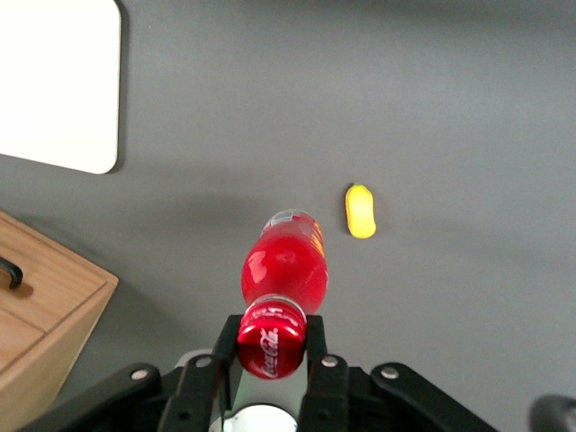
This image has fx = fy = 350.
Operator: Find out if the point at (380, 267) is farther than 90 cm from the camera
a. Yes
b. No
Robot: b
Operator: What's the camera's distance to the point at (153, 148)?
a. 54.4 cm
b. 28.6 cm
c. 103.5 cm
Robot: a
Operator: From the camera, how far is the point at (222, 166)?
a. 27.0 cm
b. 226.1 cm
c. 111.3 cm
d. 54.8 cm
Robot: d
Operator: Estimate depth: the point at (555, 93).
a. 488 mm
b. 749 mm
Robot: a
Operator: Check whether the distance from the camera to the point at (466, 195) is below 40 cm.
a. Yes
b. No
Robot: b
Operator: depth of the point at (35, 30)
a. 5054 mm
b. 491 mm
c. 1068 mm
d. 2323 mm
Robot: b
